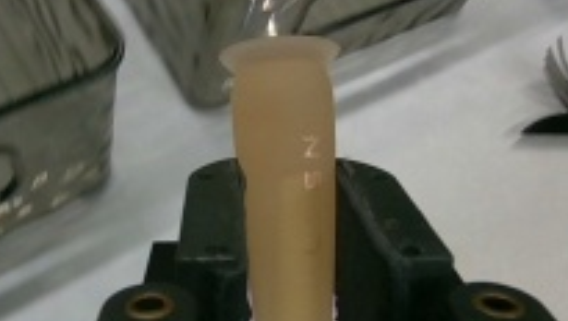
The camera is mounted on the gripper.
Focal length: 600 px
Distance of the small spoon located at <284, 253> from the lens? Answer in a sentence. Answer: From the viewpoint of this photo, the small spoon located at <284, 253> is 8.5 cm away.
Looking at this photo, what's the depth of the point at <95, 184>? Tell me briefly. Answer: The point at <95, 184> sits 20.2 cm from the camera.
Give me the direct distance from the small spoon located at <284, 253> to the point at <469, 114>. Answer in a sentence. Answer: The distance separating the small spoon located at <284, 253> and the point at <469, 114> is roughly 20.4 cm.
